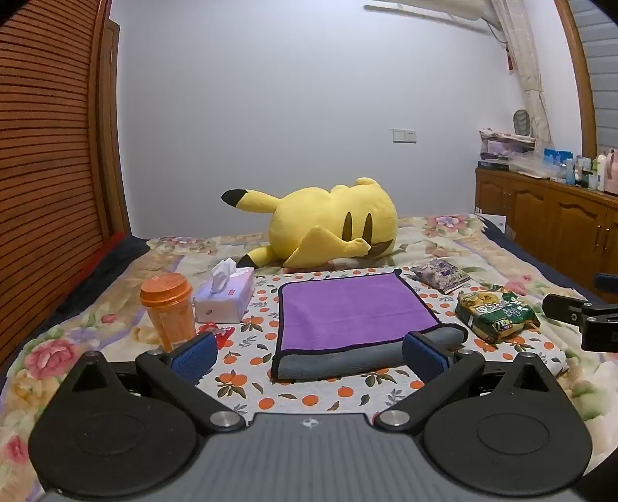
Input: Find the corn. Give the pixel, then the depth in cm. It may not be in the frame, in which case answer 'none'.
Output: none
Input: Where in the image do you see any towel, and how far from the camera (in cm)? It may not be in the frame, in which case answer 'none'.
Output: (352,305), 57.8 centimetres
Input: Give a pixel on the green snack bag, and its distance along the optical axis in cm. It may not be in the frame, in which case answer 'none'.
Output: (496,315), 42.9 centimetres
